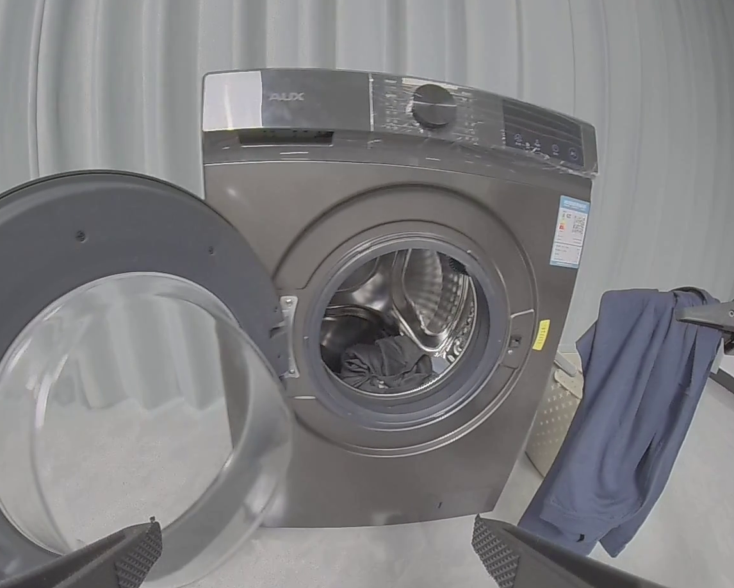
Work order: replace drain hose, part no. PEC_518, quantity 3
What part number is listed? PEC_518
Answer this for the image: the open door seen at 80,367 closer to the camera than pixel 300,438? yes
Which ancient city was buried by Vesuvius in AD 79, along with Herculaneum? Pompeii
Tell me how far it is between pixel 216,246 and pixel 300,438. 36.6 cm
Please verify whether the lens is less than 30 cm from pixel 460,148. no
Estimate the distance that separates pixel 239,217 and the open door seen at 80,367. 29.0 cm
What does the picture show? A grey front-loading washing machine with dark fabric inside stands before a pale corrugated wall, while a gripper at the right holds up a blue garment.
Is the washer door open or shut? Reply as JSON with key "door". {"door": "open"}
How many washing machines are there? Just one
